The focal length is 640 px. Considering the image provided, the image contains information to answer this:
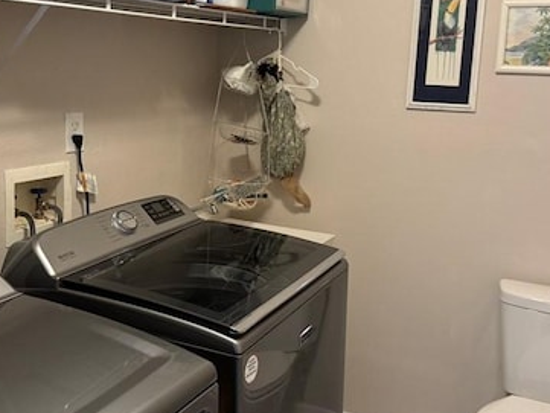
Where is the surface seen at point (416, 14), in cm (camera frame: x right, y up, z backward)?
(50, 69, -228)

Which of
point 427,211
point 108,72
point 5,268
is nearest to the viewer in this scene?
point 5,268

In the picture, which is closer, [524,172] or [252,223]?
[524,172]

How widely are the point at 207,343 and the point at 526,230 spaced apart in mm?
1388

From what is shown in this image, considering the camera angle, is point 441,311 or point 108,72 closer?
point 108,72

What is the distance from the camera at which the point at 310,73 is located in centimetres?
249

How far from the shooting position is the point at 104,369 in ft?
3.71

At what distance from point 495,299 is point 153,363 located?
1.55m

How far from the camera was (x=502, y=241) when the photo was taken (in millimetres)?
2311

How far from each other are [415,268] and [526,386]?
0.54 metres

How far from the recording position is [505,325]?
2215 mm

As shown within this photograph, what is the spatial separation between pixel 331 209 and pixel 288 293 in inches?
39.8

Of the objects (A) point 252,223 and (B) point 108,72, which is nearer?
(B) point 108,72

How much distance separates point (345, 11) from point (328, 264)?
107cm

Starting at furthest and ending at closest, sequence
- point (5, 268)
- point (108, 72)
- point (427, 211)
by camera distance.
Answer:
point (427, 211), point (108, 72), point (5, 268)

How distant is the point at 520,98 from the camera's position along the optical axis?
219cm

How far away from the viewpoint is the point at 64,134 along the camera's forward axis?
1.88 metres

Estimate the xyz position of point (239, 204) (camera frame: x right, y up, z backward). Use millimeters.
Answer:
(-137, 7, -2479)

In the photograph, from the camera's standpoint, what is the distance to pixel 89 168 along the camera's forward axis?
1.99 meters

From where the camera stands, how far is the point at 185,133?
2454 mm

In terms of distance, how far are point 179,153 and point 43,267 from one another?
98cm

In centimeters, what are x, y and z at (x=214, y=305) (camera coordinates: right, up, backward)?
(-14, -22, -144)

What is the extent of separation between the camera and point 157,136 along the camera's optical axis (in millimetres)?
2294
